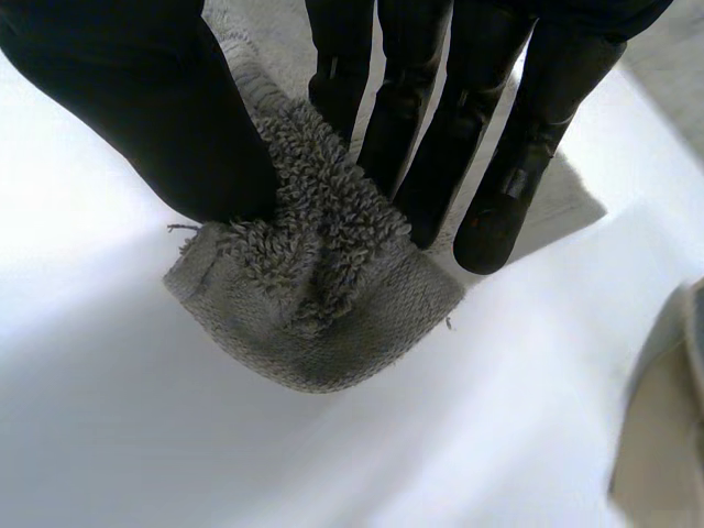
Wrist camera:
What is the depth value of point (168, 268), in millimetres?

167 millimetres

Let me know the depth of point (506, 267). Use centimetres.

25.7 centimetres

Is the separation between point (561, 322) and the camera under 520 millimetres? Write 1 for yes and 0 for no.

1

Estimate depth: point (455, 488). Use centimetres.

18.4 centimetres

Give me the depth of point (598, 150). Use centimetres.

38.8 centimetres

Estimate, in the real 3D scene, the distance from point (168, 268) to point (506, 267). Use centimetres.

18.6 centimetres

